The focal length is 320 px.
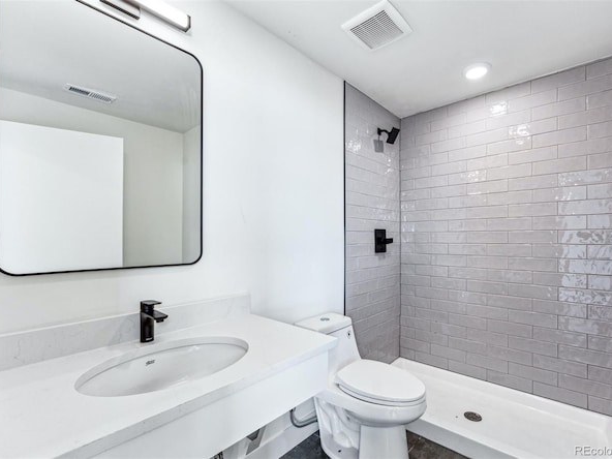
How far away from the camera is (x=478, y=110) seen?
8.07 ft

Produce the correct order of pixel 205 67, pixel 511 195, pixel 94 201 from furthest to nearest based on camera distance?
pixel 511 195, pixel 205 67, pixel 94 201

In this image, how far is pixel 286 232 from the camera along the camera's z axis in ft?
6.05

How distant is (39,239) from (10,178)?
0.67ft

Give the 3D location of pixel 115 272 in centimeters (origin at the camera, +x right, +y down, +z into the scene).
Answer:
(-72, 16, 121)

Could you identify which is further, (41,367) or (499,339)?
(499,339)

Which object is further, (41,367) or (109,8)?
(109,8)

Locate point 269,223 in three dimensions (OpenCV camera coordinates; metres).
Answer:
(-0.20, -0.03, 1.74)

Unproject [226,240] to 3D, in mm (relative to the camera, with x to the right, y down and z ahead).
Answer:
(-384, 53, 1552)

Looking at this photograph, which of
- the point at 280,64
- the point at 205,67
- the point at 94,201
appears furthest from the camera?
the point at 280,64

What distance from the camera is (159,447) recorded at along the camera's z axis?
0.71m

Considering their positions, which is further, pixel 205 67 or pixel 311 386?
pixel 205 67

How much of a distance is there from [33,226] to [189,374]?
73cm

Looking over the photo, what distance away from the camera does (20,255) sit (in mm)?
1010

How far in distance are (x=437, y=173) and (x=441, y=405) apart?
1.77 meters

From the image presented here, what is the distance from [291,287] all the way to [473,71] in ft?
6.14

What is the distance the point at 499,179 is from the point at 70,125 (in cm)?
257

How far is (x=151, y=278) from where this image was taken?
130 cm

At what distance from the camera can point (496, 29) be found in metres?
1.72

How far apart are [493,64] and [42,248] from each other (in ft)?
8.44

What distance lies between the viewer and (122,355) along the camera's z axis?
1070 millimetres

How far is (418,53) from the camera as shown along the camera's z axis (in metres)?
1.94

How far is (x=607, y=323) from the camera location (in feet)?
6.30
